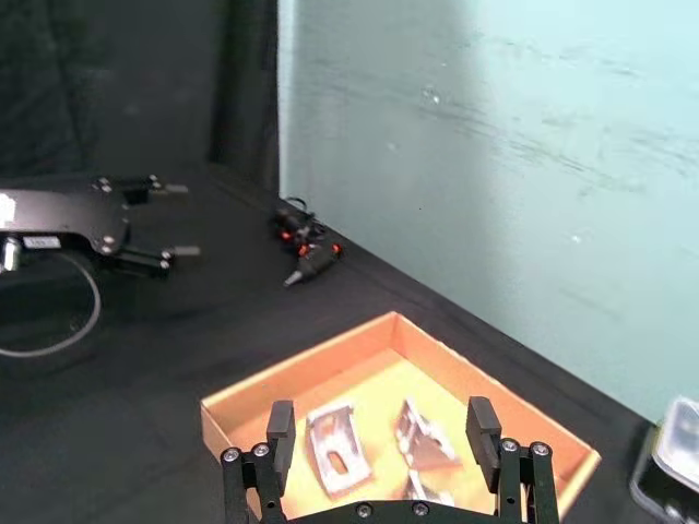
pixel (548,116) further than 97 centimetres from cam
No

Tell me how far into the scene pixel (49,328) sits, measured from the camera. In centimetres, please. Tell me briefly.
Along the camera's viewing axis, pixel (49,328) is 38.0 centimetres out.

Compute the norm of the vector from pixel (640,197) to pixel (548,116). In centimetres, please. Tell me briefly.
The straight-line distance between pixel (640,197) and pixel (548,116) is 17.2 centimetres.

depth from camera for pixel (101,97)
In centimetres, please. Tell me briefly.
The estimated depth of pixel (101,97) from the camera is 75.7 centimetres.

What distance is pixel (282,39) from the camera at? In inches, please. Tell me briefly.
Pixel (282,39) has a depth from the camera of 39.5 inches.

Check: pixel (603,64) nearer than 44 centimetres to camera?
No

